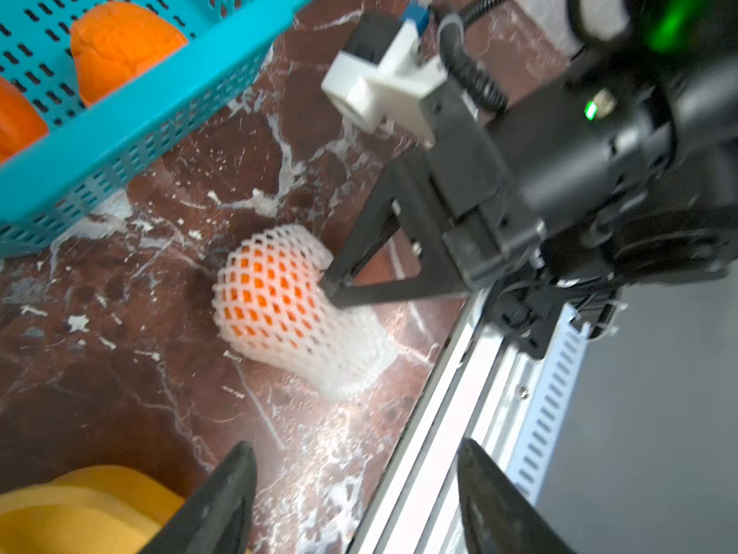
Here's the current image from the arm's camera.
### How far forward until the jaws are level with the orange at (122, 39)?
To be level with the orange at (122, 39), the gripper must still advance 13.0 centimetres.

### Need the vertical delta between the gripper's pointing axis and the blue basket at (14, 211) in tool coordinates.
In the gripper's frame, the blue basket at (14, 211) sits relative to its pointing line, up or down, at 6.1 centimetres up.

### Sideways and up-down adjustment to point the claw at the orange at (122, 39)?
Depth aside, aligning with the orange at (122, 39) needs a move of 11.7 centimetres to the left and 11.7 centimetres up.

### Which way to the blue basket at (14, 211) from the tool tip, left or right?
Aligning the TCP with the blue basket at (14, 211) requires a shift to the left.

### How far must the end effector move forward until its tips are level with the blue basket at (14, 211)?
In the gripper's forward direction, the gap from the tips to the blue basket at (14, 211) measures 3.8 centimetres.

